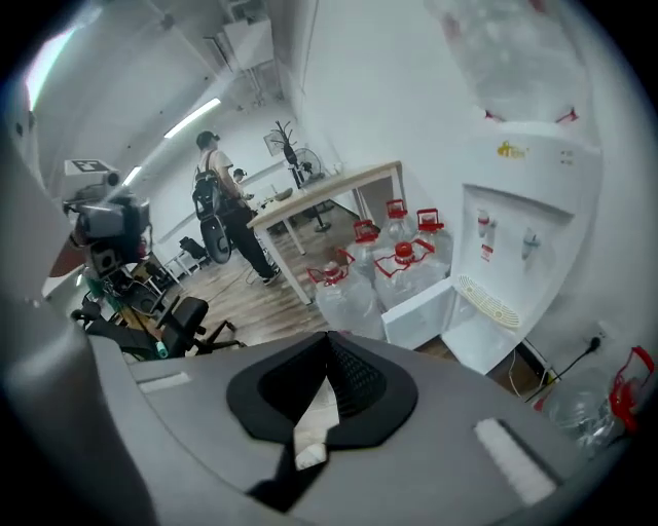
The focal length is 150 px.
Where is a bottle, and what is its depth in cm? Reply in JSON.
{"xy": [345, 298], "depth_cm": 59.3}
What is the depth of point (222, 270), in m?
2.875
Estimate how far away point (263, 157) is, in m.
3.446
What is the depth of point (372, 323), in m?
0.661
